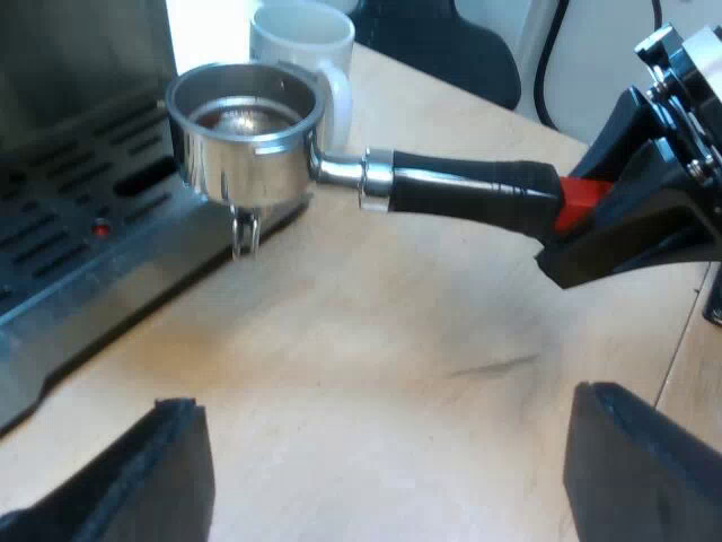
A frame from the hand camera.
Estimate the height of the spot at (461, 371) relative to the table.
0.000 metres

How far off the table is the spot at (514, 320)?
0.000 metres

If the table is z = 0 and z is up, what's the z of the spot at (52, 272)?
0.056 metres

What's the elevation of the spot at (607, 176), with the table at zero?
0.171 metres

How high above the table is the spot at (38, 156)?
0.056 metres

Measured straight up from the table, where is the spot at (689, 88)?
0.222 metres

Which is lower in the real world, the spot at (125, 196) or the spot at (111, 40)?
the spot at (125, 196)

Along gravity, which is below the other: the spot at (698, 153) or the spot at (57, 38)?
the spot at (57, 38)

